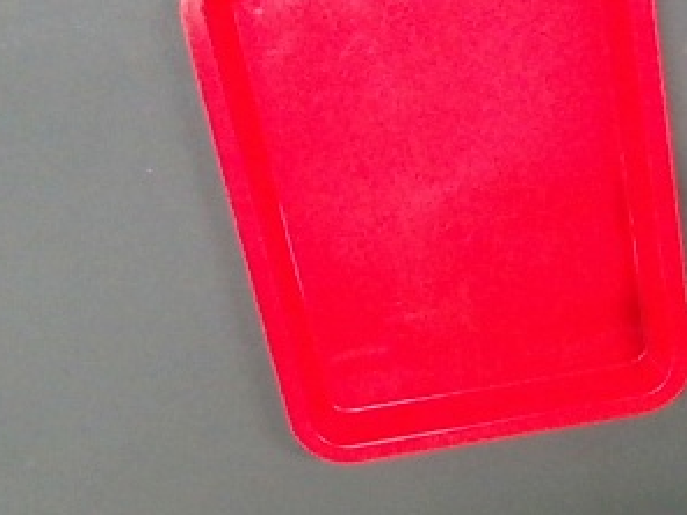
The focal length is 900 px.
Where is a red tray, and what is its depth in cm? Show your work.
Pixel: (432, 80)
Endpoints: (235, 217), (667, 129)
Apparent size = sqrt((667 - 235)^2 + (217 - 129)^2) = 441 px
Physical size ≈ 26.3 cm
Depth = focal length * physical size / apparent size = 900 * 26.3 / 441 = 53.7 cm
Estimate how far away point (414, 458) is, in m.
0.62
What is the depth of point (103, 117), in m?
0.55
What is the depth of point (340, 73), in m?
0.55
